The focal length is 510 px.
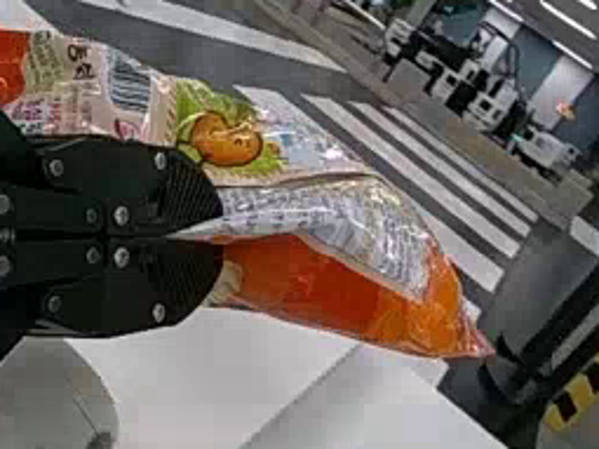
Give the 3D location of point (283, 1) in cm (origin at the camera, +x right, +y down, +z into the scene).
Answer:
(-22.0, -334.2, 780.0)

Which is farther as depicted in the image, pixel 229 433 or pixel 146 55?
pixel 146 55

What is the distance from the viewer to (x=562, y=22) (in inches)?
382.85

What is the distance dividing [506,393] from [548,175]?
7.729 meters

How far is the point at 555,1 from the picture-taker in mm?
8492

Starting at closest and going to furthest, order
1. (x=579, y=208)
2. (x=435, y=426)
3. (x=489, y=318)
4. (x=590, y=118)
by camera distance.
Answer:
(x=435, y=426) < (x=489, y=318) < (x=579, y=208) < (x=590, y=118)

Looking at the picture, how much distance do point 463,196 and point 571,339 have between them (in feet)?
7.244

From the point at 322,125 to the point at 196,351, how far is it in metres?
3.709

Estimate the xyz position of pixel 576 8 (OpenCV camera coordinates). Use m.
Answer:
(4.619, -3.642, 7.946)

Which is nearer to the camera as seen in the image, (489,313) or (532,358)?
(532,358)

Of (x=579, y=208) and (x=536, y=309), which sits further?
(x=579, y=208)

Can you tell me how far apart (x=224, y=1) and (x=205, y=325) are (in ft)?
20.655

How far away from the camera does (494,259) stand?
355.9cm

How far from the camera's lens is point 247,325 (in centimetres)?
46.8

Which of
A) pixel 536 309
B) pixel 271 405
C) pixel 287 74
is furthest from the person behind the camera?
pixel 287 74

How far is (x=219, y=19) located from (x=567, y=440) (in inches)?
184.26

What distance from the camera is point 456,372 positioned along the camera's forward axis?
2057mm

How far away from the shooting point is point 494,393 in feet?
6.802

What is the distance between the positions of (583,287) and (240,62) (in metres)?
3.311

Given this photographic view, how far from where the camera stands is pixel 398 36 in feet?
29.377

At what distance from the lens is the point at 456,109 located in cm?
890.7

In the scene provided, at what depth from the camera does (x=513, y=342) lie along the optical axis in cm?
256.6

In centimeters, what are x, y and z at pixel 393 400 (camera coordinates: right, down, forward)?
(9.9, 18.6, 52.7)
